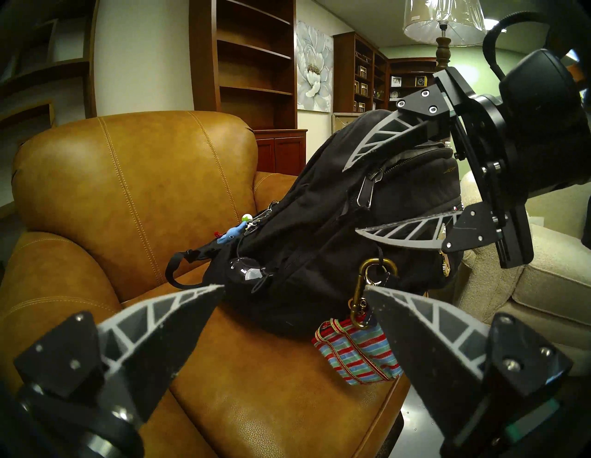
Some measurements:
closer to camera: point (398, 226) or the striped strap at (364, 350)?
Point (398, 226)

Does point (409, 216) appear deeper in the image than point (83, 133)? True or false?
False

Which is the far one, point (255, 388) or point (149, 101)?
Point (149, 101)

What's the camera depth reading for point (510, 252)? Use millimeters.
Approx. 117mm

